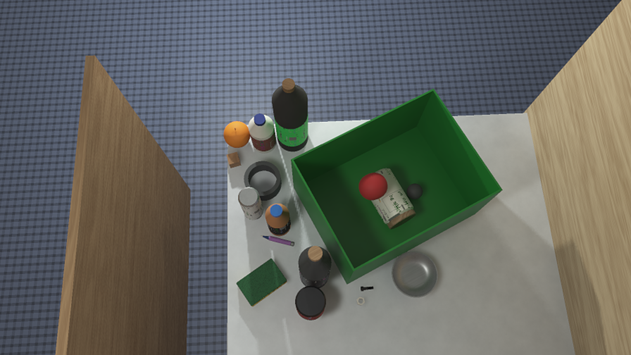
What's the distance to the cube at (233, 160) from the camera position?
1.5 meters
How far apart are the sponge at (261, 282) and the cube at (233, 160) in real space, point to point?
0.3 meters
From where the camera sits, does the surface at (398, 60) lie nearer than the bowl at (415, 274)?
no
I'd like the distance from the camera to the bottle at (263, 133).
1.4 meters
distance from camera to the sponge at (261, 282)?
1.3 meters
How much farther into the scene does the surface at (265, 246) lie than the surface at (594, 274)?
0.2 meters
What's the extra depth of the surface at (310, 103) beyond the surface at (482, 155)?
0.7 meters
